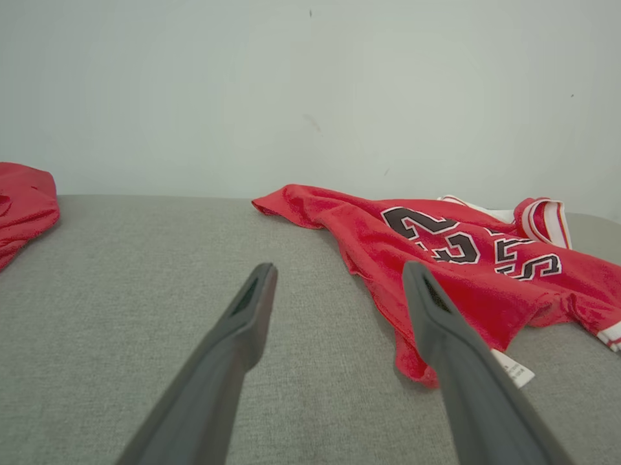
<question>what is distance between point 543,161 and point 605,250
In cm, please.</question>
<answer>35.8 centimetres</answer>
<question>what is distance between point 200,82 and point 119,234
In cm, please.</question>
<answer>31.1 centimetres</answer>
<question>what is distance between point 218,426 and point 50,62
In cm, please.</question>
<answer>63.3 centimetres</answer>
